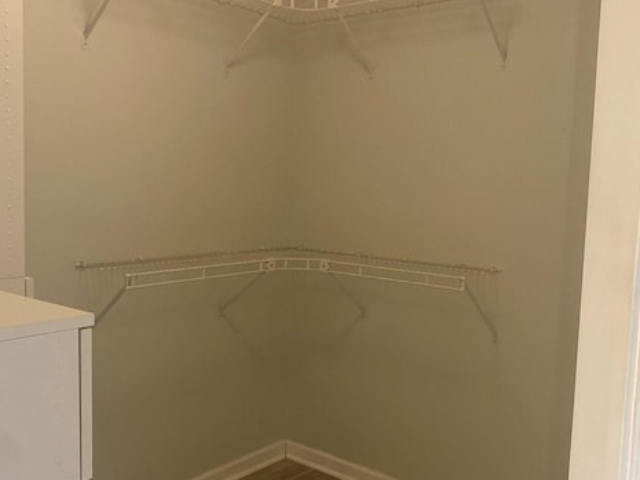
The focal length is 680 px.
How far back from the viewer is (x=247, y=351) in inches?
130

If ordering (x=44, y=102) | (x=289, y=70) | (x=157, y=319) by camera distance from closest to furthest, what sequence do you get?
(x=44, y=102) → (x=157, y=319) → (x=289, y=70)

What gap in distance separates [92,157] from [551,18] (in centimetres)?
181

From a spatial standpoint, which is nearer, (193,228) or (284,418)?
(193,228)

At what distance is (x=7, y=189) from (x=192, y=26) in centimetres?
107

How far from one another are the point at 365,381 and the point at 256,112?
140 centimetres

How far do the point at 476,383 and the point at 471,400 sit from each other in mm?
87

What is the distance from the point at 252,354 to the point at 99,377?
0.86 meters

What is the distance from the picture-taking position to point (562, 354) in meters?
2.54

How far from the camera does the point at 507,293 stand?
2733 mm

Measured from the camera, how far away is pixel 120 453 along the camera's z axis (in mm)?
2764

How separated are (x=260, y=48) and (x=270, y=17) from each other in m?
0.16

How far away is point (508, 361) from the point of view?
2749 mm

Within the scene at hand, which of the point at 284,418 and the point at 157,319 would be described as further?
the point at 284,418

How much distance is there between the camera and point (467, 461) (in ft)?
9.55

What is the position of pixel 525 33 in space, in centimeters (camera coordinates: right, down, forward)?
(80, -80, 263)

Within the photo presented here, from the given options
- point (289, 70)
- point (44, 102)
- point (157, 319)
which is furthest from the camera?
point (289, 70)

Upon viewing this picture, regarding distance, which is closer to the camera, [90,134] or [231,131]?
[90,134]

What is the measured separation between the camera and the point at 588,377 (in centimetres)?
73

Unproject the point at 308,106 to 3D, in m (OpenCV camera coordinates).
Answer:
(-0.05, -0.66, 3.37)

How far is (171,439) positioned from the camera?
2.97 m

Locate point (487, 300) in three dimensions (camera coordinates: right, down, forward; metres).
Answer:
(0.70, 0.25, 2.79)

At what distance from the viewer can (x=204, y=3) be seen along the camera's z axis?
2.92m
